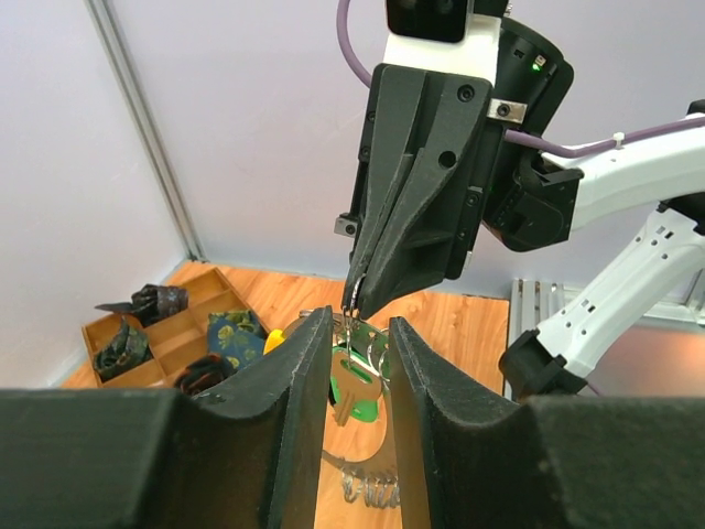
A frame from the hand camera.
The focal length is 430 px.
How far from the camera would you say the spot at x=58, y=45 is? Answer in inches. 27.1 in
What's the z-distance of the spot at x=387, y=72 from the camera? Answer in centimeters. 20.8 cm
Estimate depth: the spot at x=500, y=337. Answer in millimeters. 714 mm
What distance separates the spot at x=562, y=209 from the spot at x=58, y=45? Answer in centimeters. 80.1 cm
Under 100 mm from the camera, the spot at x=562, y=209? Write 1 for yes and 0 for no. 0
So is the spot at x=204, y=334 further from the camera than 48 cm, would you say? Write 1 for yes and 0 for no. 1
